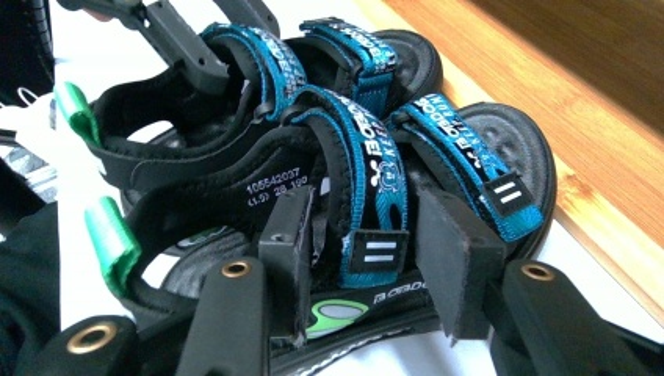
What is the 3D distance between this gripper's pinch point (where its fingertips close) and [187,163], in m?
0.064

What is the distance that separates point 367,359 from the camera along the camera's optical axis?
5.81 inches

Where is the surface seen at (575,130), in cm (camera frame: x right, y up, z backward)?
(13.2, 3.1, -18.3)

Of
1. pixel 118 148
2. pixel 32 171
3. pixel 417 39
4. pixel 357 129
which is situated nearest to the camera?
pixel 357 129

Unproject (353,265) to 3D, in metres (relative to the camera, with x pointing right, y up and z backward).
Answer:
(0.005, -0.019, -0.085)

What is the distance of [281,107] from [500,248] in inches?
3.65

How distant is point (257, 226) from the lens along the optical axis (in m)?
0.117

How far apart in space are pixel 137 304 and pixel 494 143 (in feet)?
0.482

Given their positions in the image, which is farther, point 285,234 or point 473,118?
point 473,118

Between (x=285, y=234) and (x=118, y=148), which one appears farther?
(x=118, y=148)

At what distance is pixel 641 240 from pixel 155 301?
0.617 feet

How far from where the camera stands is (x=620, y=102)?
18.8 cm

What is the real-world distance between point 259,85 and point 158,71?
19.3cm

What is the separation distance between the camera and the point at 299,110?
0.330ft

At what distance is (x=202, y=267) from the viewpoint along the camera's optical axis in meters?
0.131

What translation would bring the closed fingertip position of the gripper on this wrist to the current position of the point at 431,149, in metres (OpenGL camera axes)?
(0.026, 0.020, -0.005)

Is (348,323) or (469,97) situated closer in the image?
(348,323)

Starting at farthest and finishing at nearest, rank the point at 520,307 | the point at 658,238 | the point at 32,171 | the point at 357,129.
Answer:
the point at 32,171, the point at 658,238, the point at 357,129, the point at 520,307

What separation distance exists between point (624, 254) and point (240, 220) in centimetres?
16.0

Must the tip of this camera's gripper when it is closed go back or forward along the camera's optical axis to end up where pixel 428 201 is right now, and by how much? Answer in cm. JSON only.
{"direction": "back", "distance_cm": 2.6}

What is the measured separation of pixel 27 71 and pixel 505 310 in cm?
117.5

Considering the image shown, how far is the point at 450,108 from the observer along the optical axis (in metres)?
0.124

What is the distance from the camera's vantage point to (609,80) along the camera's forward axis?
19.7 cm

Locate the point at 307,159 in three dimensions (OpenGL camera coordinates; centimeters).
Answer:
(-0.8, 0.9, -11.0)

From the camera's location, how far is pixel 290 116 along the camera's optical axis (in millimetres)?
103

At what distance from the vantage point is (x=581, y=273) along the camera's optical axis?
0.496 ft

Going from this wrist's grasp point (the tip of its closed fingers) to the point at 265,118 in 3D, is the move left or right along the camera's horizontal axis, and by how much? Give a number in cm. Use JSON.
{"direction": "left", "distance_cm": 3.4}
